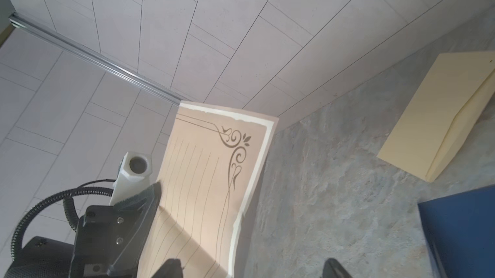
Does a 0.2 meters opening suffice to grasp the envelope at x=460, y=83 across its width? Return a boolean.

True

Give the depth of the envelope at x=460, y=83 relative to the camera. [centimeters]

38.6 centimeters

